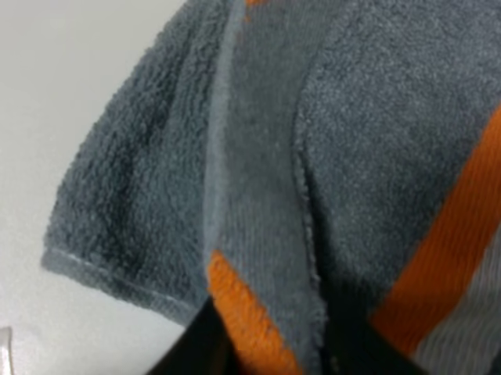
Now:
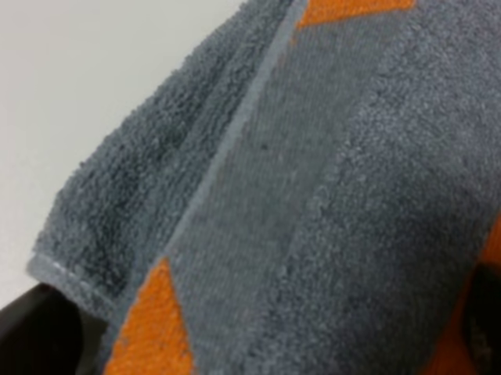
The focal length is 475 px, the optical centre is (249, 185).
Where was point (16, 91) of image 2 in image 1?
[0, 91]
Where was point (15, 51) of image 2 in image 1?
out of view
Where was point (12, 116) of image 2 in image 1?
[0, 115]
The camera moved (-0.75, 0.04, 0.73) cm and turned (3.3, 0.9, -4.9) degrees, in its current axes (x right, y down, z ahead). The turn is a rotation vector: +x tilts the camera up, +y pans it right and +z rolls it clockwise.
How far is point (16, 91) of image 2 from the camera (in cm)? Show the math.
Same point in image 1: (0, 91)
Lens distortion: small
Corrected for the turn = (0, 91) rotated by (-3.3, -0.9, 4.9) degrees = (1, 97)
Shift in x = 1 - 16 = -15 px
Pixels from centre = 1 - 249 = -248 px
Depth = (focal length * move right - pixels from centre * move ahead) / shift = (475 * (-0.75) - (-248) * 0.73) / (-15) = (-356.25 - (-181.04)) / (-15) = -175.21 / (-15) = 11.7 cm
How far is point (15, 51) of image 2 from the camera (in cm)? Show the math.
Same point in image 1: out of view, so can't triangulate
Estimated depth: about 12.3 cm
